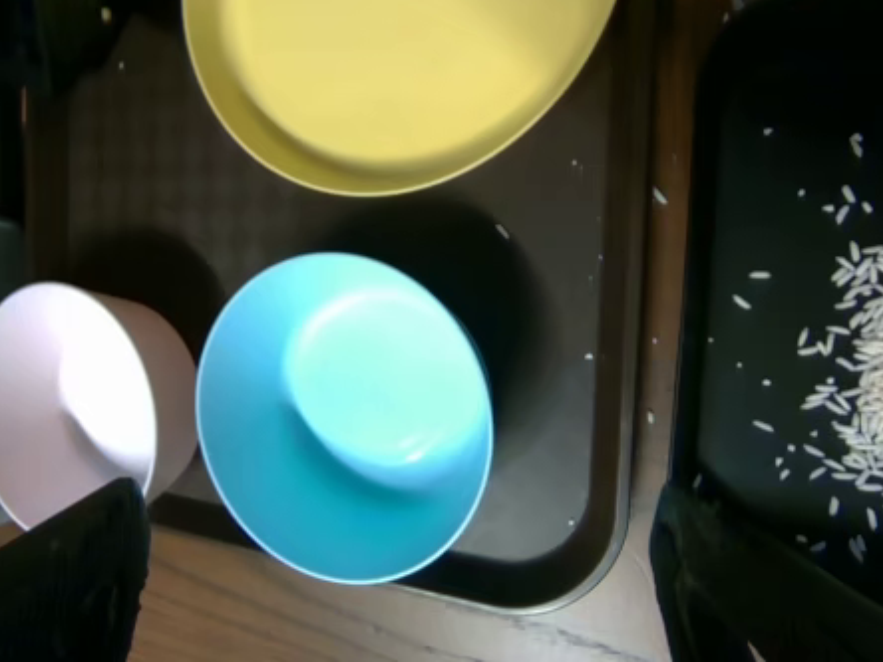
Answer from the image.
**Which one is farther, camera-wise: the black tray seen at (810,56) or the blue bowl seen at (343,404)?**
the blue bowl

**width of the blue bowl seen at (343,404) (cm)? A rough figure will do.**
11cm

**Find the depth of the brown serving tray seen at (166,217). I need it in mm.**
317mm

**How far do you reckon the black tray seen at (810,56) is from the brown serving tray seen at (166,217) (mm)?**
275mm

